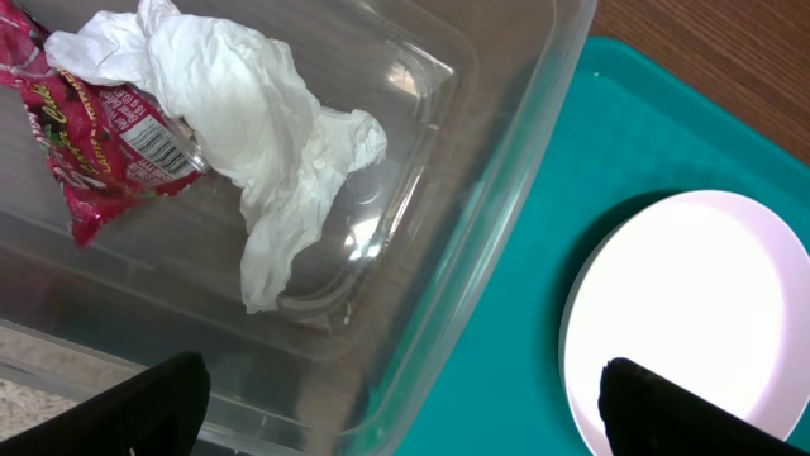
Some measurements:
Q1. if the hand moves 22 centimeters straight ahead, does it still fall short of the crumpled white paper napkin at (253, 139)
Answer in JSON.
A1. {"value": false}

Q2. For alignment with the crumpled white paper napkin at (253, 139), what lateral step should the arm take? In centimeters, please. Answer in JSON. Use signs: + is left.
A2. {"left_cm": 6.0}

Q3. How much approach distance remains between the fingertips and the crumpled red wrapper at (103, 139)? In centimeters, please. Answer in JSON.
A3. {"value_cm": 9.5}

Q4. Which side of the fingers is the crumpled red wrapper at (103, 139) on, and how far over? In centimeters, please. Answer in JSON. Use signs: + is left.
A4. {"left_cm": 12.4}

